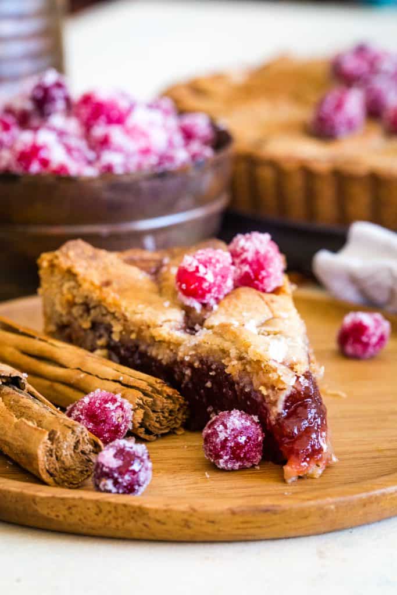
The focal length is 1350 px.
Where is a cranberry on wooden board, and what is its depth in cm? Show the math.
Location: (103, 415)
Edge pixels: (70, 405), (131, 423)
Size in pixels = sqrt((131 - 70)**2 + (423 - 405)**2) = 64 px
Physical size ~ 1.7 cm
Depth = focal length * physical size / size in pixels = 1350 * 1.7 / 64 = 35.9 cm
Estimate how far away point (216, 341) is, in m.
0.366
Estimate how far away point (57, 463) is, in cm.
33.7
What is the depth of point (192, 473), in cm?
34.6
